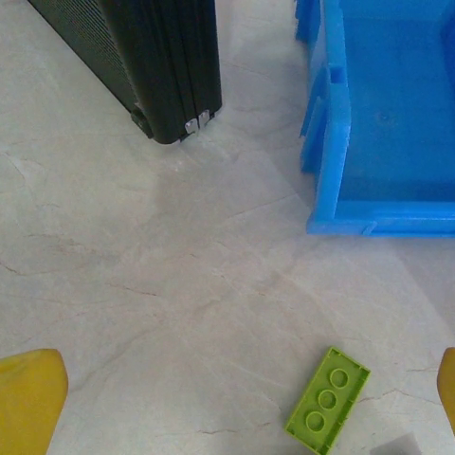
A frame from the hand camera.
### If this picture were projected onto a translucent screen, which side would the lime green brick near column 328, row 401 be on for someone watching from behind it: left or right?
left

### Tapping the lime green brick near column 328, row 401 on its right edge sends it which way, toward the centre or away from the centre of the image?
toward the centre

